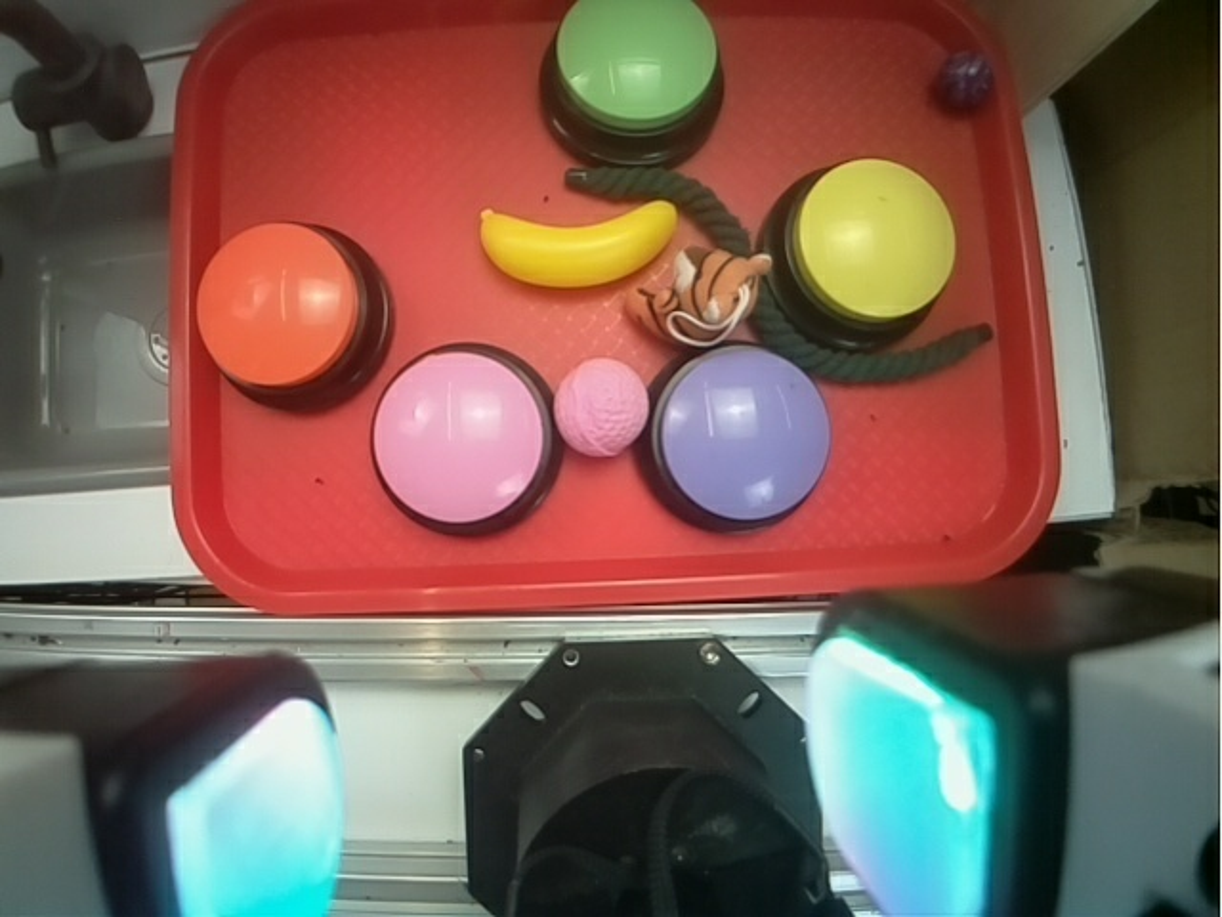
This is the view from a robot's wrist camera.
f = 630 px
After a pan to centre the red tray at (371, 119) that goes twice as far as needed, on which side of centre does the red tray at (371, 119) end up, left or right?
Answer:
Right
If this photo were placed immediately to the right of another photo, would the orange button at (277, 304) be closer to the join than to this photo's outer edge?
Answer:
Yes
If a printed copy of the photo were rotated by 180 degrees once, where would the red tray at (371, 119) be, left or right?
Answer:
Right
